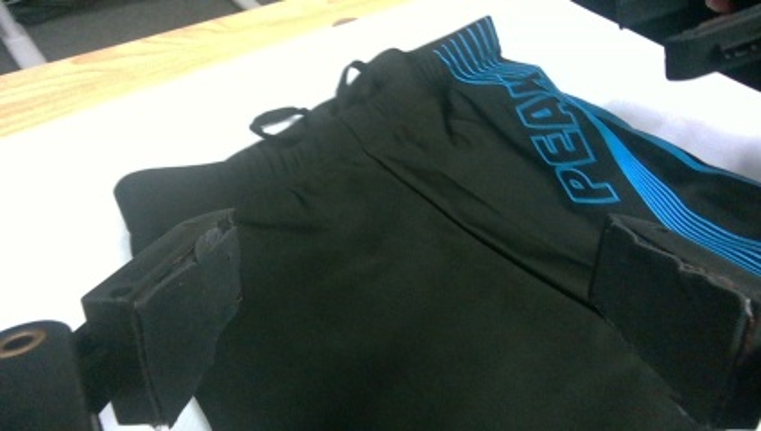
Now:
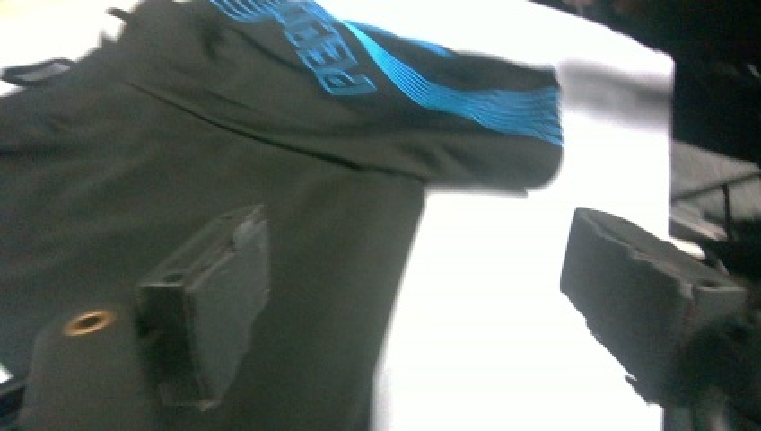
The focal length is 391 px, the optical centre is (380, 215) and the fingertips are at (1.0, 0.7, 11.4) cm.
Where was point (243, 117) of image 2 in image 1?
[484, 219]
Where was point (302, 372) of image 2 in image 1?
out of view
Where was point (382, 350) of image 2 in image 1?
out of view
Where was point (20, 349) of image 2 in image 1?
out of view
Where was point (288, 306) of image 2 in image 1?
out of view
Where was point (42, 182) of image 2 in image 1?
[290, 267]
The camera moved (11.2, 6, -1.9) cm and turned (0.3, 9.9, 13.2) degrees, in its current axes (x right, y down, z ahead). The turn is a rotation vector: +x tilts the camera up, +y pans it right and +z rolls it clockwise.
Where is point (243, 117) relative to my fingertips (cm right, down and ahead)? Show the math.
Match in image 1: (484, 219)
Lens distortion: small
Corrected for the turn = (484, 219) rotated by (-0.3, -9.9, -13.2) degrees = (413, 205)
Disparity in x = 413 - 243 = 170 px
Pixels from centre = 413 - 380 = 33 px
Depth = (focal length · move right - pixels from centre · move ahead) / disparity = (391 · 11.2 - 33 · (-1.9)) / 170 = (4379.2 - (-62.7)) / 170 = 4441.9 / 170 = 26.1 cm
Right of the camera = (x - centre x) · depth / focal length = (243 - 380) · 26.1 / 391 = -9.1 cm
Down from the camera = (y - centre y) · depth / focal length = (117 - 215) · 26.1 / 391 = -6.5 cm
From the fingertips = (right, down, depth) - fingertips = (-9.1, -6.5, 26.1) - (1.0, 0.7, 11.4) = (-10.1, -7.2, 14.7) cm
Would the fingertips close on that exact spot? no
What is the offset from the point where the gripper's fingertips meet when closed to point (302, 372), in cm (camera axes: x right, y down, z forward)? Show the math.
Match in image 1: out of view, so can't triangulate
Depth ≈ 16.5 cm
Right of the camera = (x - centre x) · depth / focal length = (302 - 380) · 16.5 / 391 = -3.3 cm
Down from the camera = (y - centre y) · depth / focal length = (372 - 215) · 16.5 / 391 = 6.6 cm
From the fingertips = (right, down, depth) - fingertips = (-3.3, 6.6, 16.5) - (1.0, 0.7, 11.4) = (-4.3, 5.9, 5.1) cm
Would the fingertips close on that exact spot? no
